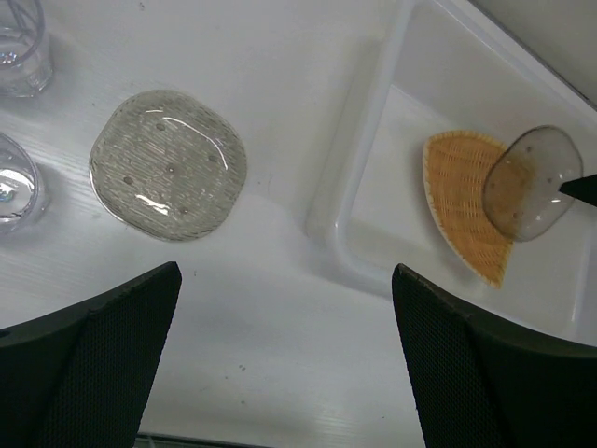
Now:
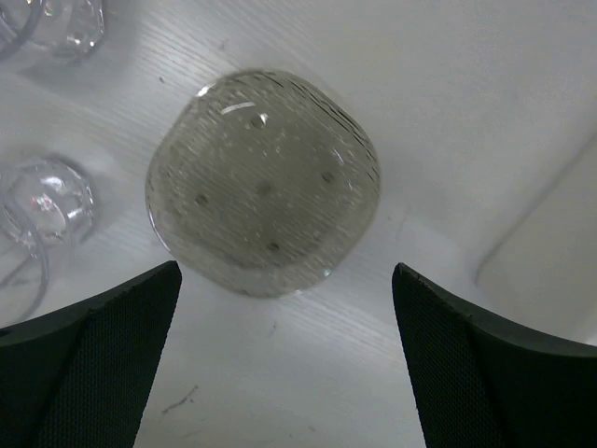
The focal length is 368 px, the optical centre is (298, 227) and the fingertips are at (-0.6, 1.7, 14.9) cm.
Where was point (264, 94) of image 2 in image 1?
[161, 107]
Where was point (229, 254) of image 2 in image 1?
[152, 217]
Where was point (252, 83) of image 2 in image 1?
[152, 100]
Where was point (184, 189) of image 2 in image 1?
[114, 174]
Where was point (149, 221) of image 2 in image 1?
[91, 200]
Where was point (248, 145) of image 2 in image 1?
[156, 140]
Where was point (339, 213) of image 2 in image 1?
[223, 181]
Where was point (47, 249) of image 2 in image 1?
[4, 228]
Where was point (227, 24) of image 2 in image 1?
[132, 71]
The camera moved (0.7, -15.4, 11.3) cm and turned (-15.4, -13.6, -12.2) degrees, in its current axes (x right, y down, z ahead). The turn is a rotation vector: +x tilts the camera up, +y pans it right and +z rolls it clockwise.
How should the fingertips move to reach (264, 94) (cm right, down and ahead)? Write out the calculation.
Same point in image 1: (161, 107)
Lens distortion: small
Without the rotation = (161, 107) rotated by (15.4, 13.6, 12.2) degrees = (283, -26)
Disparity in y = -26 - 94 = -120 px
Pixels from centre = -26 - 227 = -253 px
Depth = (focal length * move down - pixels from centre * move ahead) / disparity = (368 * (-15.4) - (-253) * 11.3) / (-120) = (-5667.2 - (-2858.9)) / (-120) = -2808.3 / (-120) = 23.4 cm
Right of the camera = (x - centre x) * depth / focal length = (264 - 298) * 23.4 / 368 = -2.2 cm
Down from the camera = (y - centre y) * depth / focal length = (94 - 227) * 23.4 / 368 = -8.5 cm
From the fingertips = (right, down, depth) - fingertips = (-2.2, -8.5, 23.4) - (-0.6, 1.7, 14.9) = (-1.6, -10.2, 8.5) cm
Between the fingers? no
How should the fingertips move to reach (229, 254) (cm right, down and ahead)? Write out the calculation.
Same point in image 1: (152, 217)
Lens distortion: small
Without the rotation = (152, 217) rotated by (15.4, 13.6, 12.2) degrees = (257, 97)
Disparity in y = 97 - 254 = -157 px
Pixels from centre = 97 - 227 = -130 px
Depth = (focal length * move down - pixels from centre * move ahead) / disparity = (368 * (-15.4) - (-130) * 11.3) / (-157) = (-5667.2 - (-1469)) / (-157) = -4198.2 / (-157) = 26.7 cm
Right of the camera = (x - centre x) * depth / focal length = (229 - 298) * 26.7 / 368 = -5.0 cm
Down from the camera = (y - centre y) * depth / focal length = (254 - 227) * 26.7 / 368 = 2.0 cm
From the fingertips = (right, down, depth) - fingertips = (-5.0, 2.0, 26.7) - (-0.6, 1.7, 14.9) = (-4.4, 0.3, 11.8) cm
Between the fingers? no
